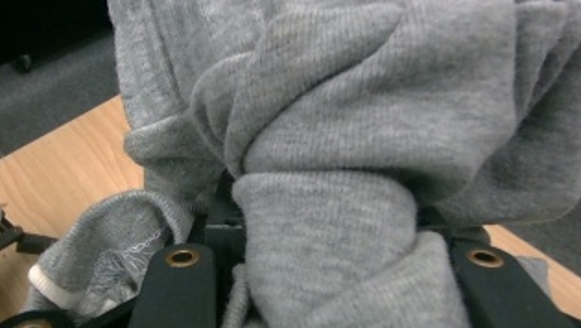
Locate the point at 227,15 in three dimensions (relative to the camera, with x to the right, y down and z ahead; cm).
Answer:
(-1.3, -3.0, 8.0)

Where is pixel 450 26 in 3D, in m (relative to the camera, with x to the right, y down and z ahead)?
(0.026, -0.022, 0.065)

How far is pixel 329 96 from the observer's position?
0.224 feet

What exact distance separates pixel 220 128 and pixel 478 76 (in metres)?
0.048

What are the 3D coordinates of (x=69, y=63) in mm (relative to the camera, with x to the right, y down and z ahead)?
(-868, -394, 1535)

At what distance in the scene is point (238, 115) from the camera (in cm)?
7.4

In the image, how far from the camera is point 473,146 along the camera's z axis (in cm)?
6.9

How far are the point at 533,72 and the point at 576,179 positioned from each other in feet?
0.111

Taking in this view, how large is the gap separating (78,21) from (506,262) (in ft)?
5.698

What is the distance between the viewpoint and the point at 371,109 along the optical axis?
6.8 centimetres

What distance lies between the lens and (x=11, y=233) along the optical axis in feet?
1.174

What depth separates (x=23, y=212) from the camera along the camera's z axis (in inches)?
16.85

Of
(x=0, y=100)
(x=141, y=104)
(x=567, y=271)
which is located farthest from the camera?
(x=0, y=100)

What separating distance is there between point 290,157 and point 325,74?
0.015 m

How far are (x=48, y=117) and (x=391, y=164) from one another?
5.136 ft

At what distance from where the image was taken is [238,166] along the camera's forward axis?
8.0 cm

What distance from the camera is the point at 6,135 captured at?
1303 millimetres

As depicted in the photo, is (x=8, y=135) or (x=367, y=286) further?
(x=8, y=135)

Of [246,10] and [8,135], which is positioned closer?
[246,10]

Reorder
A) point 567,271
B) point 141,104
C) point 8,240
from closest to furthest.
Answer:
point 141,104
point 8,240
point 567,271

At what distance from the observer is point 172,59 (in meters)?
0.091

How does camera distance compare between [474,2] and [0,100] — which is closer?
[474,2]

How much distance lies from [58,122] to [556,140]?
1.534 meters
